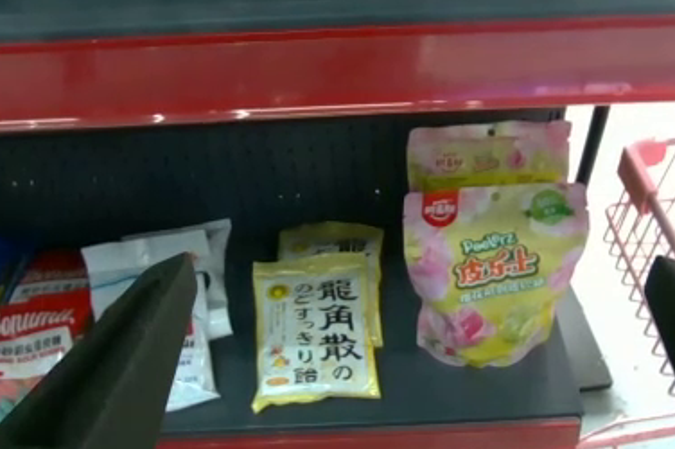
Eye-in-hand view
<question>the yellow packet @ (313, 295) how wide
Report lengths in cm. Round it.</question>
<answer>12 centimeters</answer>
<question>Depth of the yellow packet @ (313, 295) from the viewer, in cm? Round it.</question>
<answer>67 centimeters</answer>
